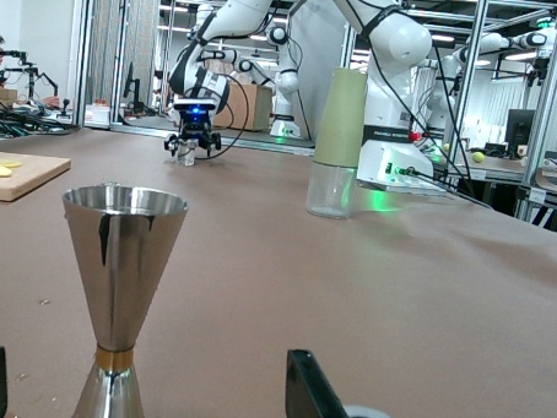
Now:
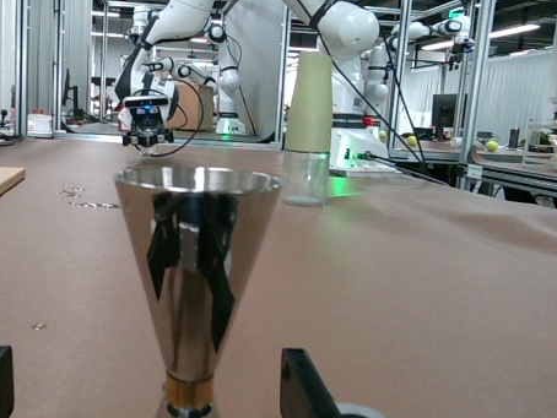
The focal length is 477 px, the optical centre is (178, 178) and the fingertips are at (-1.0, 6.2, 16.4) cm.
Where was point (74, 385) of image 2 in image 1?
[58, 350]
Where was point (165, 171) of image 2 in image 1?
[107, 190]
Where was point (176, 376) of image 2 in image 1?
[103, 346]
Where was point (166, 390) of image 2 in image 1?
[96, 356]
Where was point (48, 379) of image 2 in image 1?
[39, 344]
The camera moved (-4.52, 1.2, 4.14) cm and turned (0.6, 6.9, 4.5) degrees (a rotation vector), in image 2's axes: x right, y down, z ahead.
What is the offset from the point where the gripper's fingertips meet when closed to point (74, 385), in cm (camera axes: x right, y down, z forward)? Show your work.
Match in image 1: (58, 350)
Lens distortion: small
Without the rotation = (58, 350) rotated by (-0.6, -6.9, -4.5) degrees = (9, 374)
Parallax in x = 9 - 74 = -65 px
Pixels from centre = 9 - 178 = -169 px
Depth = (focal length * move right - pixels from centre * move ahead) / parallax = (477 * (-4.52) - (-169) * 4.14) / (-65) = (-2156.04 - (-699.66)) / (-65) = -1456.38 / (-65) = 22.4 cm
Right of the camera ≈ -5.0 cm
Down from the camera ≈ 9.9 cm
Offset = (right, down, depth) - fingertips = (-5.0, 9.9, 22.4) - (-1.0, 6.2, 16.4) = (-4.0, 3.7, 6.0) cm
Is that point where the fingertips would close? no
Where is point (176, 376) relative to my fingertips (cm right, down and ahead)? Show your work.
Match in image 1: (103, 346)
Lens distortion: small
Without the rotation = (103, 346) rotated by (-0.6, -6.9, -4.5) degrees = (57, 364)
Parallax in x = 57 - 176 = -119 px
Pixels from centre = 57 - 178 = -121 px
Depth = (focal length * move right - pixels from centre * move ahead) / parallax = (477 * (-4.52) - (-121) * 4.14) / (-119) = (-2156.04 - (-500.94)) / (-119) = -1655.1 / (-119) = 13.9 cm
Right of the camera = (x - centre x) * depth / focal length = (176 - 178) * 13.9 / 477 = -0.1 cm
Down from the camera = (y - centre y) * depth / focal length = (376 - 178) * 13.9 / 477 = 5.8 cm
Offset = (right, down, depth) - fingertips = (-0.1, 5.8, 13.9) - (-1.0, 6.2, 16.4) = (0.9, -0.4, -2.5) cm
Is that point where the fingertips would close? yes
